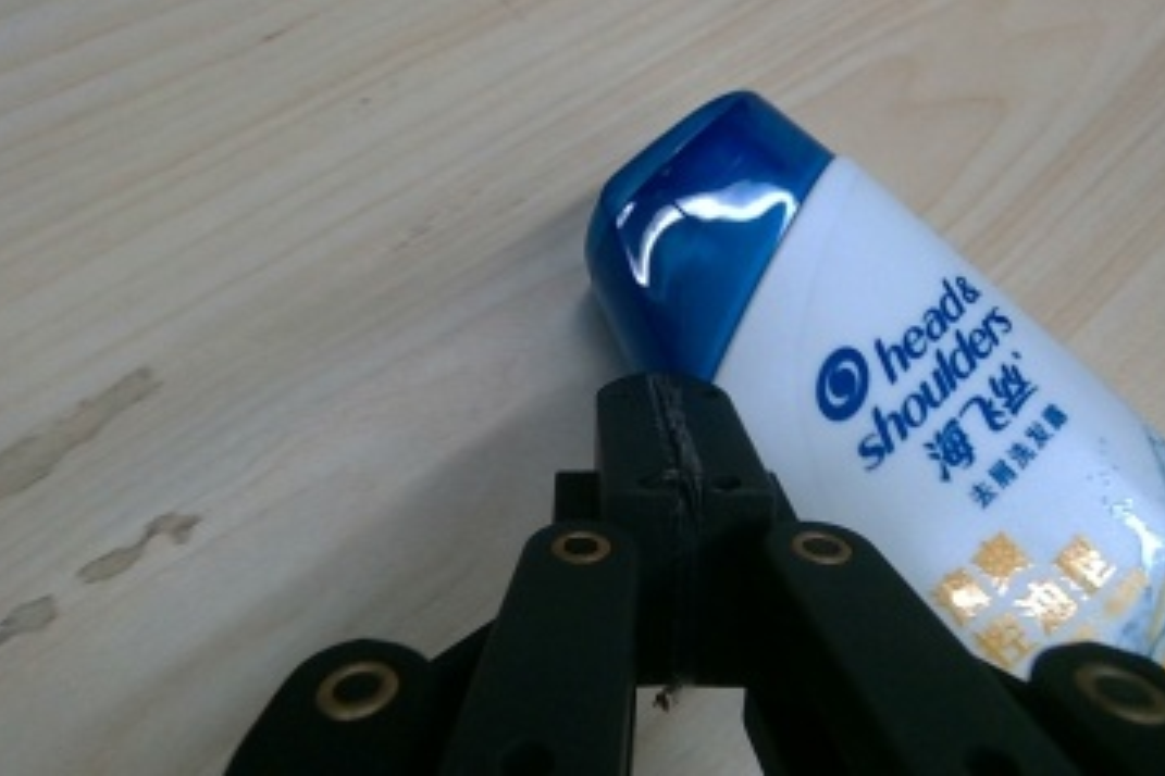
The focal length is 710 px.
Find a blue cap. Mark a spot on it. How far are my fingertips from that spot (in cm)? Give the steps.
Where the fingertips would meet: pixel (654, 432), depth ≈ 11.4 cm
Blue cap: pixel (706, 194), depth ≈ 12.0 cm
Ahead = object depth - fingertip depth = 12.0 - 11.4 = 0.6 cm
Right of the fingertips ≈ 0.9 cm
Down from the fingertips ≈ -4.0 cm
Distance = √(ahead² + right² + down²) = √(0.6² + 0.9² + (-4.0)²) = 4.1 cm
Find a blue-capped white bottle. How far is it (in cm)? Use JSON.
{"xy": [947, 441], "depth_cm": 11.3}
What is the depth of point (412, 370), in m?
0.130
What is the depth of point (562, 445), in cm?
12.8
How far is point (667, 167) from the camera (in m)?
0.121
